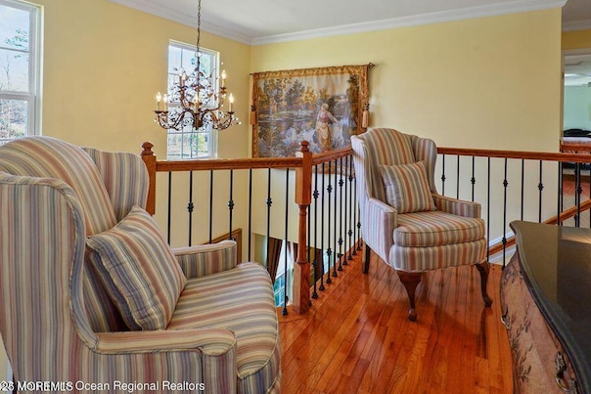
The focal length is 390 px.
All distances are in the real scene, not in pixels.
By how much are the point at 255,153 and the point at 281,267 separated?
2.81 m

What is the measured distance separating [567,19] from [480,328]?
4.04 metres

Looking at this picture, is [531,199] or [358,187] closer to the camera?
[358,187]

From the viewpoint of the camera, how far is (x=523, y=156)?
10.1 feet

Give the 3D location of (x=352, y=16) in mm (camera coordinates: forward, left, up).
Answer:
(4468, -657, 2080)

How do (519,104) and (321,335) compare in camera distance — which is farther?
(519,104)

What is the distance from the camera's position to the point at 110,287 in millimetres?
1112

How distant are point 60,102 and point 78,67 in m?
0.39

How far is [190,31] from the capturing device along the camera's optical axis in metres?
4.78

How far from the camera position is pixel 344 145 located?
16.5 feet

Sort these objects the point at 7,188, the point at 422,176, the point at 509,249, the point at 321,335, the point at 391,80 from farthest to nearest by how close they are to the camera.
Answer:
the point at 391,80
the point at 509,249
the point at 422,176
the point at 321,335
the point at 7,188

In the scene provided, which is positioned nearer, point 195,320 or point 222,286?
point 195,320

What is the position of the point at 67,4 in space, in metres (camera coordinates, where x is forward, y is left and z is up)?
(3.58, 2.13, 1.79)

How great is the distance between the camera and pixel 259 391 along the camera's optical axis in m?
1.07

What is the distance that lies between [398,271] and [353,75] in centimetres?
316

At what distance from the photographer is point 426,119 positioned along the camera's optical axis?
4509 millimetres

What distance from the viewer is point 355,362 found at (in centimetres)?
188

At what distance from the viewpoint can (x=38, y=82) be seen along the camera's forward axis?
350 centimetres

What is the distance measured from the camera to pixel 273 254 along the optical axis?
682cm

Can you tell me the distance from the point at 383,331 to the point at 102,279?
158 cm

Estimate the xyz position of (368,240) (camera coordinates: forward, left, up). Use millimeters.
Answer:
(2805, -524, -317)

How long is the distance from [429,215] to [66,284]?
2304 millimetres

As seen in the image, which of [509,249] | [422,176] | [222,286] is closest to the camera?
[222,286]
